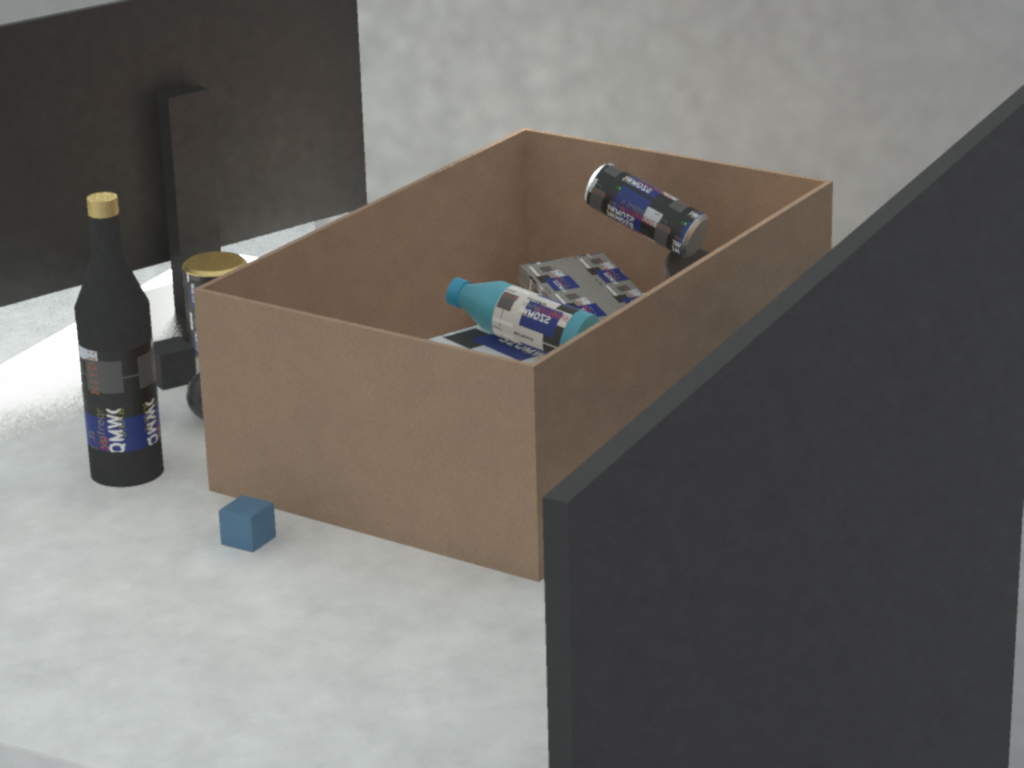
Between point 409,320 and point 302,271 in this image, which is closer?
point 302,271

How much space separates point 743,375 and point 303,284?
754 mm

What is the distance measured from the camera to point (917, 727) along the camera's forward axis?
2.696 meters

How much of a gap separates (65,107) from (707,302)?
78.8cm

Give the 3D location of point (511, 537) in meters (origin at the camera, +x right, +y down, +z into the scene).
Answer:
(0.000, 0.145, 2.460)

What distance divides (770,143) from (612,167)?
402 mm

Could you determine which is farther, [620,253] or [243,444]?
[620,253]

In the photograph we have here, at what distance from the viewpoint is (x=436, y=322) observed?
2951 mm

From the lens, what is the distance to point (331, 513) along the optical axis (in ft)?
8.466

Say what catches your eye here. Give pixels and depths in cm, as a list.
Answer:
- can (647, 210): 283.3 cm

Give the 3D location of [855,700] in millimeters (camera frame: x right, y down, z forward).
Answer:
(328, 302, 2494)

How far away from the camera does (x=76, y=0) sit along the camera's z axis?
18.374 ft

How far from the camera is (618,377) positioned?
251.3 cm

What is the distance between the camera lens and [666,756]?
2079 mm

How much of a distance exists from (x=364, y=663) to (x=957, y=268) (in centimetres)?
71.3

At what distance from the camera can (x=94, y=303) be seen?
2608mm

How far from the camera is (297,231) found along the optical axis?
5564mm

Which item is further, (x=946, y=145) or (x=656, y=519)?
(x=946, y=145)
